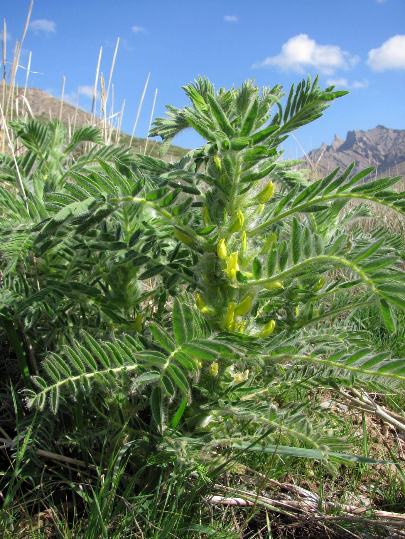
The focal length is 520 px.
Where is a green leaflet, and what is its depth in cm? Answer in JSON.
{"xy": [296, 241], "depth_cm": 32.0}
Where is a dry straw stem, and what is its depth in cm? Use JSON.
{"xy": [139, 109], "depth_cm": 99.8}
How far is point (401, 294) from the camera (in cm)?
28.7
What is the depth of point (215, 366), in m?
0.333
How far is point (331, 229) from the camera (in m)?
0.407
